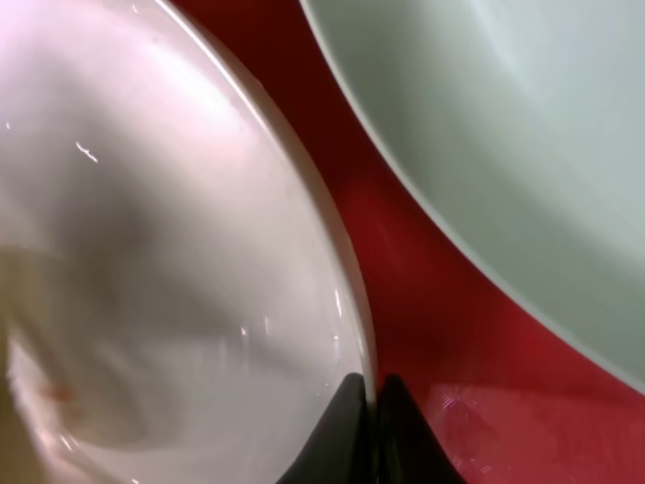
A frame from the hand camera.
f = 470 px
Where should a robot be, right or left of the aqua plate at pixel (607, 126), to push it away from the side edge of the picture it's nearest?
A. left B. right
B
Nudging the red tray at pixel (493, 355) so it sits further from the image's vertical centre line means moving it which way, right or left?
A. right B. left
A
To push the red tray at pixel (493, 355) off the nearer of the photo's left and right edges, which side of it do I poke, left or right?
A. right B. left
B
